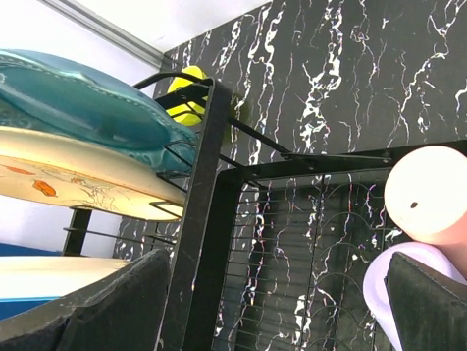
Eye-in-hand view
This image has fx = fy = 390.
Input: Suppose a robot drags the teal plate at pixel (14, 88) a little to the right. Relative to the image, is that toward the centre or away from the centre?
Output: toward the centre
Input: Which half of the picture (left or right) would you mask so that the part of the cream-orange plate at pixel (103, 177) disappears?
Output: left
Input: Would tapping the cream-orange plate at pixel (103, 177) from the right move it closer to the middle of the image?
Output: no
